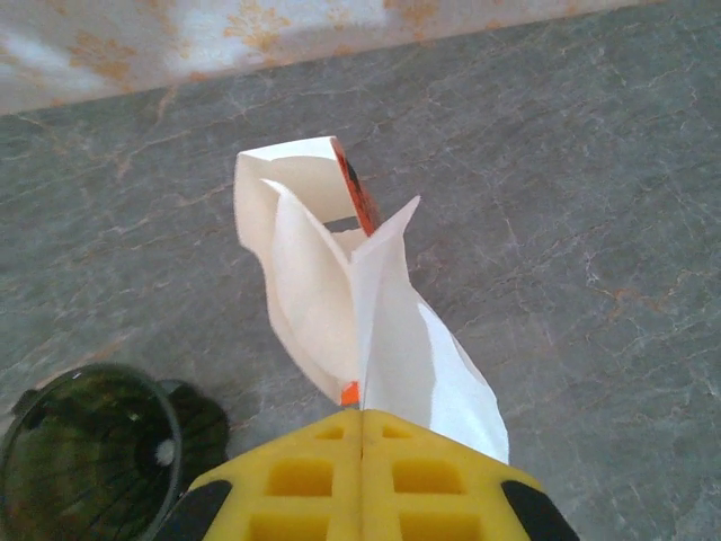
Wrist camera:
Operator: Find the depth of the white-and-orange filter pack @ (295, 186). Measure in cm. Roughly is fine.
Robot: Maybe 23 centimeters.
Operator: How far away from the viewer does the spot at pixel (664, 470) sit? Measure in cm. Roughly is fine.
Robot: Around 28 centimeters.
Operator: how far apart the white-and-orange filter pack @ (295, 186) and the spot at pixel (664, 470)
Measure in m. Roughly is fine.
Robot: Around 0.29 meters.
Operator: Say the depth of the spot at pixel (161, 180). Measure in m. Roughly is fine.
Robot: It's roughly 0.39 meters from the lens.
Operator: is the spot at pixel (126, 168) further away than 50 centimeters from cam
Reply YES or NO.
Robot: NO
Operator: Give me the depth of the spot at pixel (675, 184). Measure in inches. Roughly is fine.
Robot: Estimated at 13 inches.
